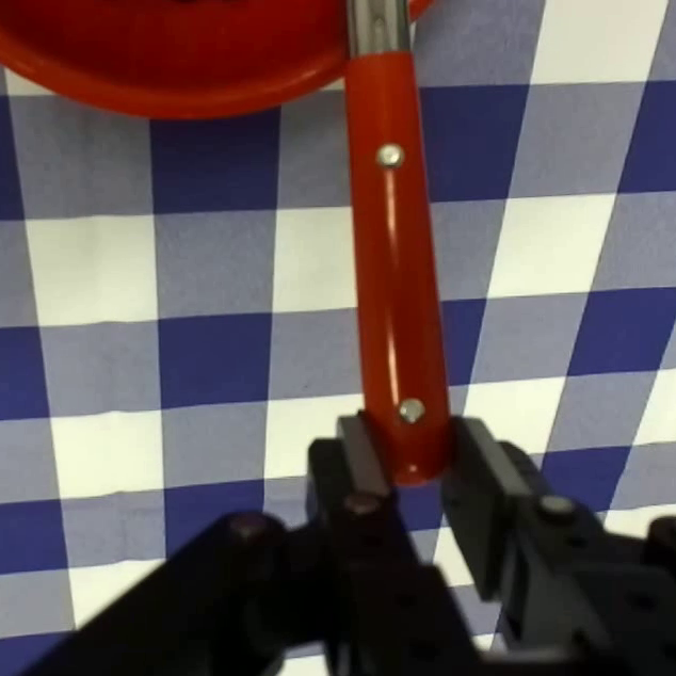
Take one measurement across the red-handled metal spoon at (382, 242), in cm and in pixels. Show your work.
Actual size ~ 1.6 cm
Edge pixels: (354, 245), (432, 237)
Apparent size = sqrt((432 - 354)**2 + (245 - 237)**2) = 78 px
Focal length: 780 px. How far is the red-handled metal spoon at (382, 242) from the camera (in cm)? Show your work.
Depth = focal length * actual size / apparent size = 780 * 1.6 / 78 = 16.0 cm
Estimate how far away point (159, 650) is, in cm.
9.3
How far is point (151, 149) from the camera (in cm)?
25.9
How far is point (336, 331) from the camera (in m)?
0.306
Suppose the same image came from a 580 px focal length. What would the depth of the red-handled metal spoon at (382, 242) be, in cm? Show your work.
Depth = focal length * actual size / apparent size = 580 * 1.6 / 78 = 11.9 cm
